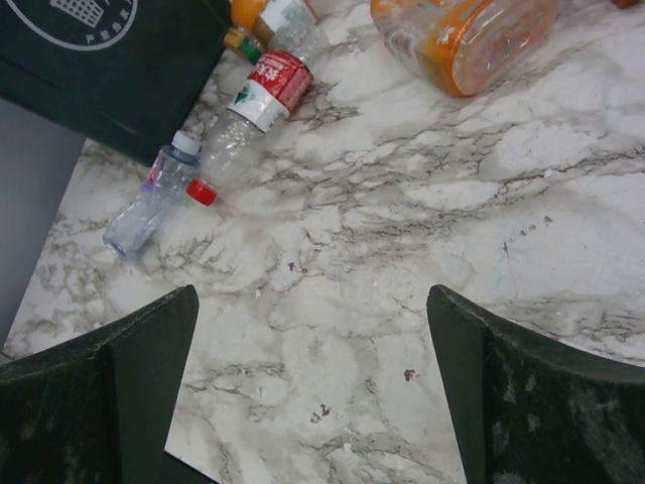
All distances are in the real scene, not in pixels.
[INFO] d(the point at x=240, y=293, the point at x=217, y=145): 6.2 inches.
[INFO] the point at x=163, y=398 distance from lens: 4.7 inches.
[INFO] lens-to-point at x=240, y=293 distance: 16.2 inches.
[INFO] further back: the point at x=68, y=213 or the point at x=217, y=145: The point at x=68, y=213.
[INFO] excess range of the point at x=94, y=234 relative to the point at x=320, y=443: 10.5 inches.
